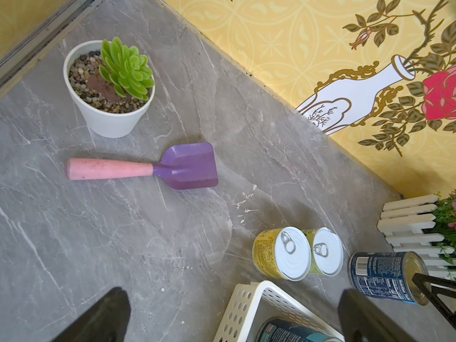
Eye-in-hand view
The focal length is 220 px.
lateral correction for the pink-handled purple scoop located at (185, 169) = left
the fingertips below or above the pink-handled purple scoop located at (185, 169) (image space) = below
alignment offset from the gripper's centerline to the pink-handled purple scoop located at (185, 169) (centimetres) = left: 7.0; down: 6.2
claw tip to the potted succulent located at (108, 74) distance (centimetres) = 24.2
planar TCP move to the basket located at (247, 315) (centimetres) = right: 2.0; down: 17.0
